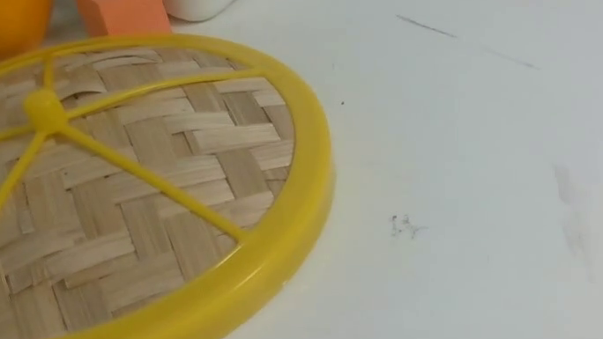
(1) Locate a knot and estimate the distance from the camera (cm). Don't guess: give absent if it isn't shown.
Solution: absent
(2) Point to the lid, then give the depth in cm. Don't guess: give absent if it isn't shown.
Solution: column 62, row 219, 30.4 centimeters
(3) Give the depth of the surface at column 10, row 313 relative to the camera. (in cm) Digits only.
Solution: 28.1
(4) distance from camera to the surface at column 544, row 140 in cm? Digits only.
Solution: 34.8
